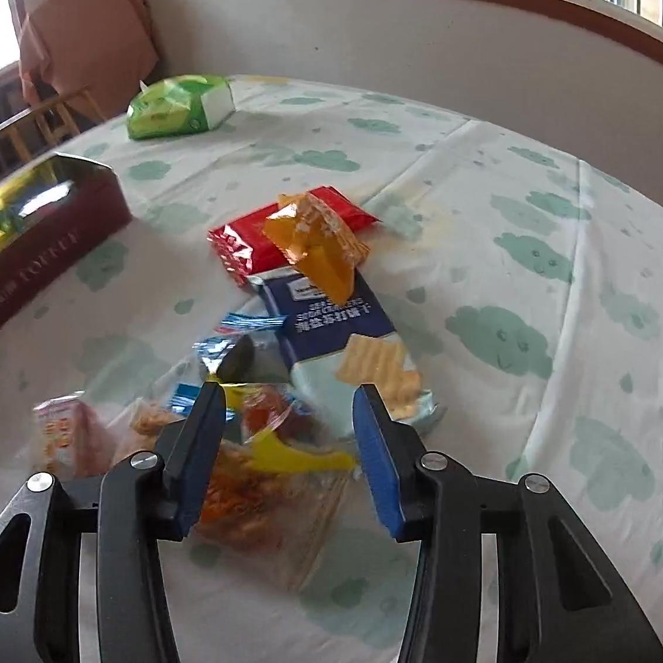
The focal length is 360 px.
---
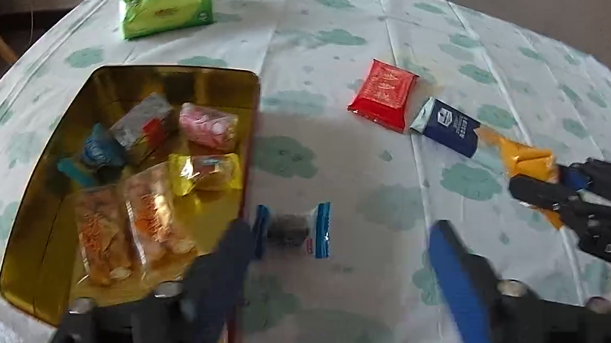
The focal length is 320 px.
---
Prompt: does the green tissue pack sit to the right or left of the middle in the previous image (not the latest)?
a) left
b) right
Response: a

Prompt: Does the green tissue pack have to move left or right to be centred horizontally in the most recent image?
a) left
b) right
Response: b

